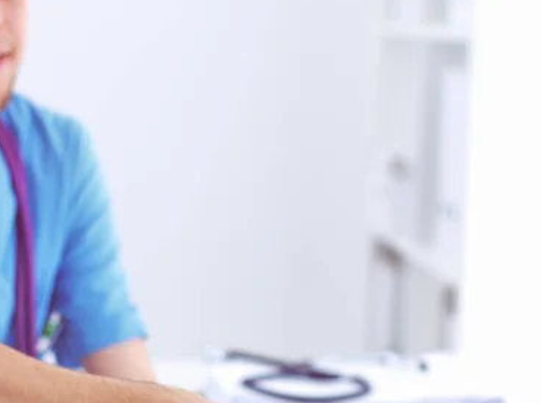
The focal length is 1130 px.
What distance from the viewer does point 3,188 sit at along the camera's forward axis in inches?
55.6

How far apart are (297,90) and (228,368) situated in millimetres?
1913

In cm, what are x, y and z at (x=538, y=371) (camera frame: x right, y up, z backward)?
(38, -24, -161)

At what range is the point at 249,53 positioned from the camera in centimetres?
324

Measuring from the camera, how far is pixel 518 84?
5.48ft

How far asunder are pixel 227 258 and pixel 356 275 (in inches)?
15.3

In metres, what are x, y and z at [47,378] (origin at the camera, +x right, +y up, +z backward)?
(-0.21, -0.17, -1.08)

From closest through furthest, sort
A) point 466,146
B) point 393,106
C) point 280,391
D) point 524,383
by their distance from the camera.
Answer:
1. point 280,391
2. point 524,383
3. point 466,146
4. point 393,106

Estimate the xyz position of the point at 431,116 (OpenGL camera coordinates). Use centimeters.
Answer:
(34, 18, -239)

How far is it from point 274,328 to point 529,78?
187 cm

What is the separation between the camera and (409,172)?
2651 mm

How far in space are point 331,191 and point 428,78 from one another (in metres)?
0.91

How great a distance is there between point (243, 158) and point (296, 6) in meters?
0.46

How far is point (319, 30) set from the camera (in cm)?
323

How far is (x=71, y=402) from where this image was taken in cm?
107

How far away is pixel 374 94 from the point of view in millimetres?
3034

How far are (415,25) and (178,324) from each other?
1.25m

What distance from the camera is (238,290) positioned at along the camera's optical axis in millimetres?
3348

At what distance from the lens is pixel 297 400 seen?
1.30 m

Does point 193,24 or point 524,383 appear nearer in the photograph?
point 524,383

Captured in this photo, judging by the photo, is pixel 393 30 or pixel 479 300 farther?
pixel 393 30

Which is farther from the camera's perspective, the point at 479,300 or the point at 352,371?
the point at 479,300

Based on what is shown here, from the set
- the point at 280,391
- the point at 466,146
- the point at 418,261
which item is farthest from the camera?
the point at 418,261
